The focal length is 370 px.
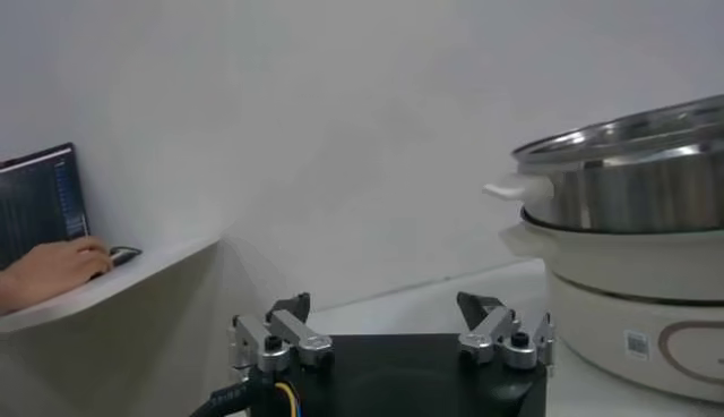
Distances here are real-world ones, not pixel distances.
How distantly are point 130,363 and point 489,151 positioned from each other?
0.842 metres

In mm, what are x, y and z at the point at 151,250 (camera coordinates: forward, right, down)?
(720, -410, 70)

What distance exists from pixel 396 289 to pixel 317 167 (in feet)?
0.900

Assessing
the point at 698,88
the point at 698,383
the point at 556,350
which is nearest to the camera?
the point at 698,383

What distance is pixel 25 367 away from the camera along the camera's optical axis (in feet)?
2.652

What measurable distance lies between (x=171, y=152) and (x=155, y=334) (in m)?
0.378

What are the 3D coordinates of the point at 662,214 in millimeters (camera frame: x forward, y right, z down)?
(268, 217, 0)

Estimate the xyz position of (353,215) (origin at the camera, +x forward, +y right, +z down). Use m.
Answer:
(0.694, -0.016, 0.002)

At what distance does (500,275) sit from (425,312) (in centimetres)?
15.6

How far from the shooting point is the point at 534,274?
614 mm

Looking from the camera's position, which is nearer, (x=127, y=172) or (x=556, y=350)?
(x=556, y=350)

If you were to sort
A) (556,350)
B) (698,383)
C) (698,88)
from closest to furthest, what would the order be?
(698,383) → (556,350) → (698,88)

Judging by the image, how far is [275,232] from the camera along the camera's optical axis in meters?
0.711

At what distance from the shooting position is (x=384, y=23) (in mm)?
631

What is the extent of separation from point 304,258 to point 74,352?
555mm

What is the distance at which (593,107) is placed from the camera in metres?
0.629

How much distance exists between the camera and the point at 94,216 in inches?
28.97

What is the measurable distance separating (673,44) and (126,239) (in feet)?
3.408

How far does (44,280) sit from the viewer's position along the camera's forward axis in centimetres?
44.3

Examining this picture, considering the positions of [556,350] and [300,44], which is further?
[300,44]

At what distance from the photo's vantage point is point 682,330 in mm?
276

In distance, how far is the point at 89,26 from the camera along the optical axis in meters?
0.672

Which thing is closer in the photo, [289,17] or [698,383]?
[698,383]
